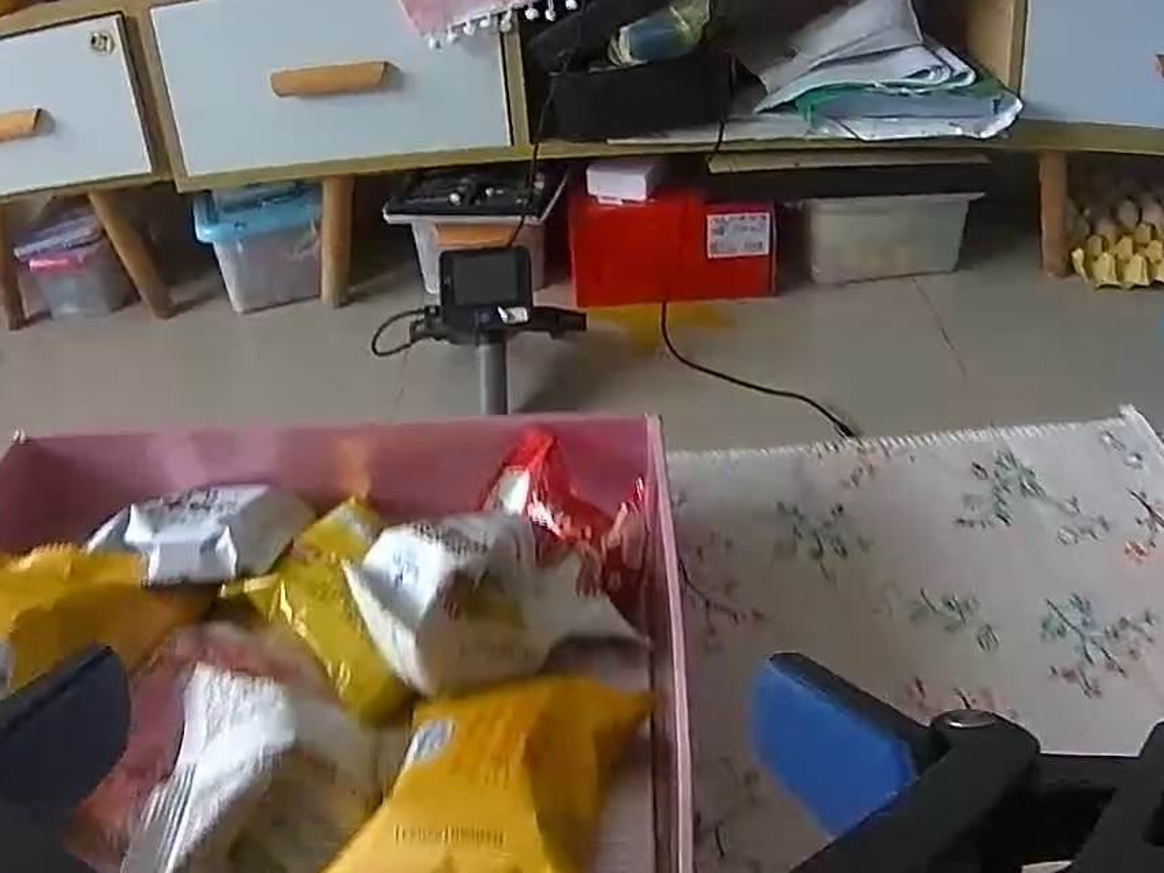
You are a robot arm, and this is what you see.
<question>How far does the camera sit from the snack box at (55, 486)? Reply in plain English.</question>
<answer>I'd estimate 38.2 centimetres.</answer>
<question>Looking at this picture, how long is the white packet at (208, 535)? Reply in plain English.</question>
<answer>That's around 7.4 centimetres.</answer>
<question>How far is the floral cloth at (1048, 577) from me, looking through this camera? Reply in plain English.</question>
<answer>Roughly 31.4 centimetres.</answer>
